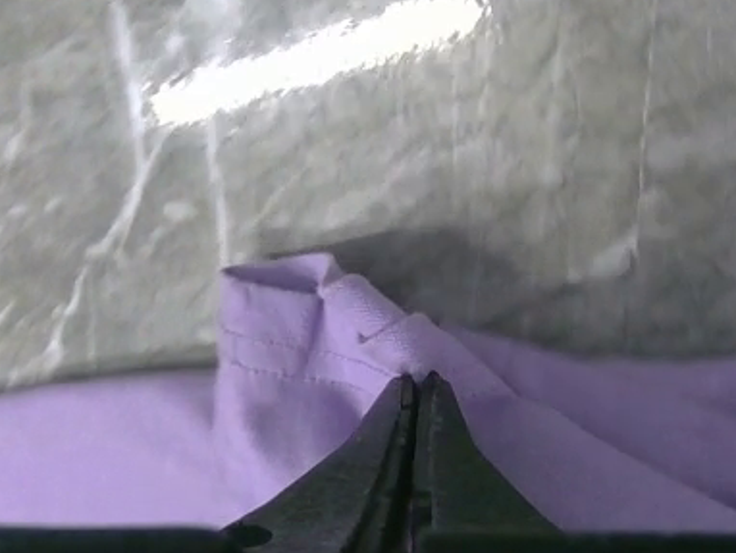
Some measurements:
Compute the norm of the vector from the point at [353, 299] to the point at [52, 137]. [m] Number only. 0.091
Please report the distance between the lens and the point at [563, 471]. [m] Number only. 0.161
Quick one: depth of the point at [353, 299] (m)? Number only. 0.170
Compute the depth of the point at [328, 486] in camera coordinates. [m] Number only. 0.092
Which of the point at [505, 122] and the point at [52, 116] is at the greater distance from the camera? point at [52, 116]
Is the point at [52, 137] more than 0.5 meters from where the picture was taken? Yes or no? no
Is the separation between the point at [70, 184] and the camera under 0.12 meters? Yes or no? no
